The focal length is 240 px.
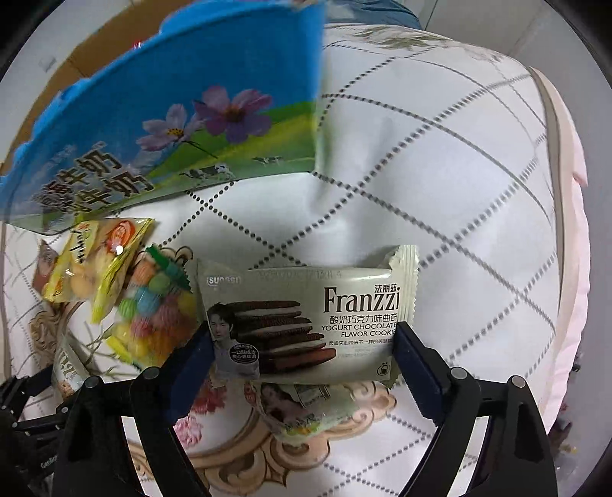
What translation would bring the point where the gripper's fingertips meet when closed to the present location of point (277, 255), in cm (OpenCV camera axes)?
(-1.6, -3.8, 1.0)

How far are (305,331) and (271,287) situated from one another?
0.025 m

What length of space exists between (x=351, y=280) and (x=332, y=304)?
1.3 cm

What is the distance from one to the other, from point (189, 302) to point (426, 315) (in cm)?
14.2

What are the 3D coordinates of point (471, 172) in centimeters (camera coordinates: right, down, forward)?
(9.0, -4.5, 9.7)

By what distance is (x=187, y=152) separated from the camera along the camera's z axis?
0.111 meters

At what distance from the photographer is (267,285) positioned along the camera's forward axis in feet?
0.331

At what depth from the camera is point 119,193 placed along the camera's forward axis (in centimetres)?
13.3

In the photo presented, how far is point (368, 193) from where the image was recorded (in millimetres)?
126

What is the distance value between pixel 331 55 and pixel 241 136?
10.3 cm

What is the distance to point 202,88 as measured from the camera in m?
0.070

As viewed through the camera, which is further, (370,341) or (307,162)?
(307,162)

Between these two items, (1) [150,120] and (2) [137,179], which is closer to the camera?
(1) [150,120]

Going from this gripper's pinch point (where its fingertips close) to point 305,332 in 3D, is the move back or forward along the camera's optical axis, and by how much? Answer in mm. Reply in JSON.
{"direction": "back", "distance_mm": 27}

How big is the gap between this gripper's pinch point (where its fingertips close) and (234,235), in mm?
68

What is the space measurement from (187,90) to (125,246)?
13.0 cm

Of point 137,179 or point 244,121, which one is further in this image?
point 137,179

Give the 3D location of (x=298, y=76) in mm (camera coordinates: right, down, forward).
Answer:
(-1, -70, 72)

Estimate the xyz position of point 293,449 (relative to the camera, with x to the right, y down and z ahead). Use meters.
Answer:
(-0.006, 0.123, 0.116)

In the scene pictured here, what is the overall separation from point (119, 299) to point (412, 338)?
0.208m

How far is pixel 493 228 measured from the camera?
0.315 ft

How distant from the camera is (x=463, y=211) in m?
0.102

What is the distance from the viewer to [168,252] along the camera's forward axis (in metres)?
0.152

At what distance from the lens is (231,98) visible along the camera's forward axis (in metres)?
0.079

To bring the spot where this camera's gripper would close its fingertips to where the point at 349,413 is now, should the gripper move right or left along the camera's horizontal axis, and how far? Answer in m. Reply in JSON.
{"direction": "right", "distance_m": 0.026}
